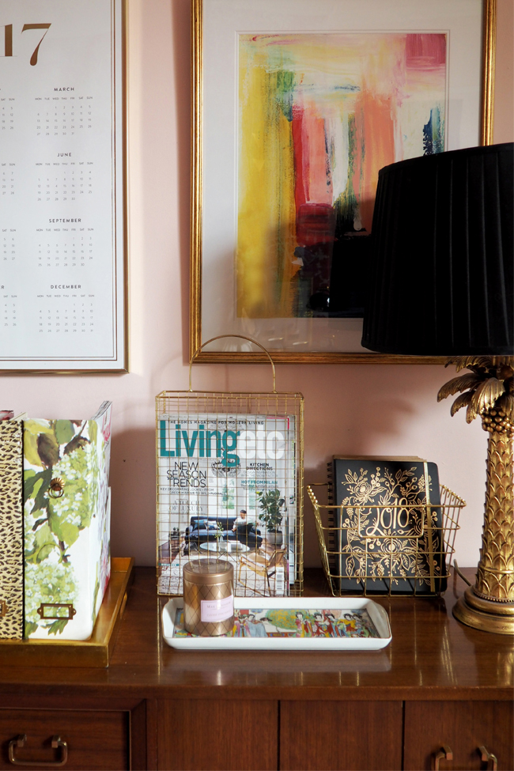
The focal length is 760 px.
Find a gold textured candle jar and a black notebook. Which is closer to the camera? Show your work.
Gold textured candle jar: at (208, 597), depth ~ 108.4 cm
Black notebook: at (387, 527), depth ~ 122.9 cm
Comparison: 108.4 < 122.9
Closer: gold textured candle jar
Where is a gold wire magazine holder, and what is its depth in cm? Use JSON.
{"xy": [232, 487], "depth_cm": 123.8}
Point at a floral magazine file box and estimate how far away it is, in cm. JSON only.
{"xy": [66, 523], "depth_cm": 103.4}
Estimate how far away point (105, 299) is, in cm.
130.8
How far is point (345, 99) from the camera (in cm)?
128.3
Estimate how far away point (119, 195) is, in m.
1.293
